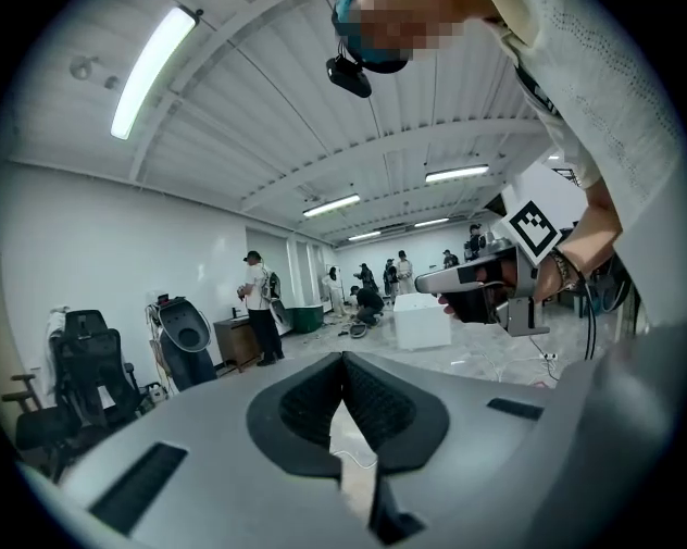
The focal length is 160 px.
Operator: Seen from the camera, which is farther off, pixel (262, 244) or pixel (219, 233)?
Robot: pixel (262, 244)
Operator: What's the camera depth reading for pixel (228, 312)? No need to be exact.
Robot: 8 feet
Operator: How far is pixel (219, 233) away from pixel (238, 365)? No need to be exact.
Robot: 8 feet
Operator: How much farther away does pixel (319, 337) sit than pixel (200, 259)? No need to be exact.
Robot: 4 feet
Operator: Please tell me the depth of pixel (238, 365) as seen from the camera. No need to be exact.
Robot: 7 feet
Operator: Could you estimate how far pixel (459, 150) is from the camera? No need to be exact.
Robot: 7 feet
